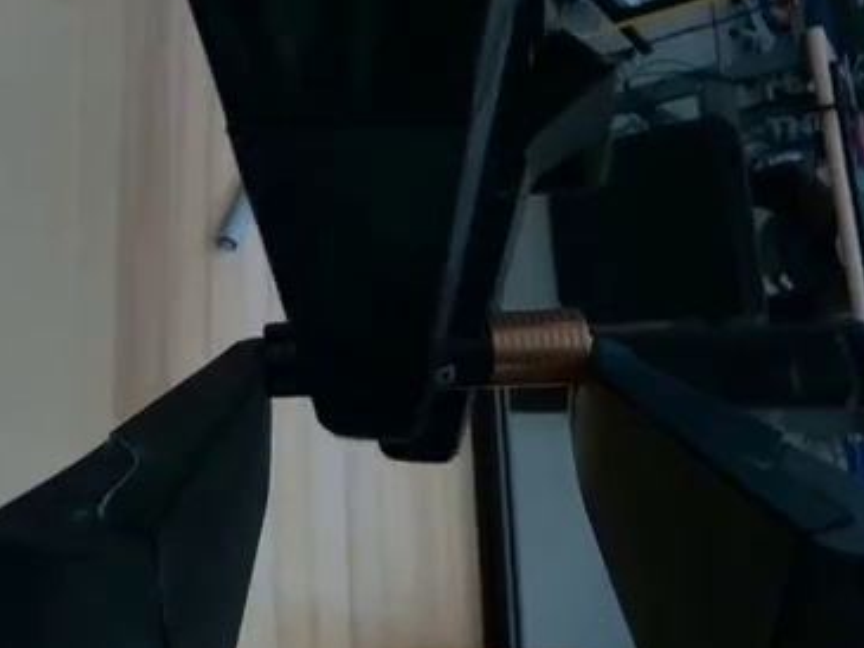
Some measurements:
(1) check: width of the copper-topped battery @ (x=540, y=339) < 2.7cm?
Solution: Yes
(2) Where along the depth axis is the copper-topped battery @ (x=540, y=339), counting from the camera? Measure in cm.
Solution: Estimated at 9.7cm.
